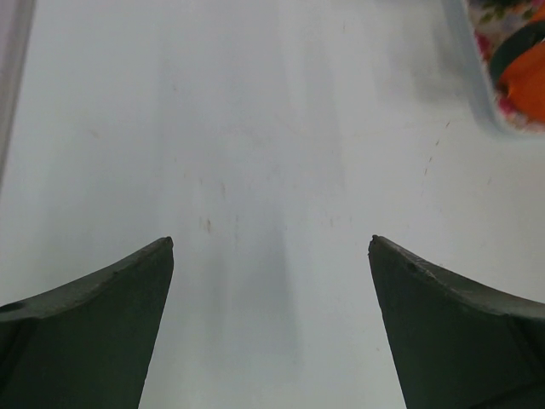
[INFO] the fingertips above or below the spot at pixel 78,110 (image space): Below
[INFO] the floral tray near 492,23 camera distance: 288 millimeters
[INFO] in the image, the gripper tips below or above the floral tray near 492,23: Below
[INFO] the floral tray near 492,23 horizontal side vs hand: Right
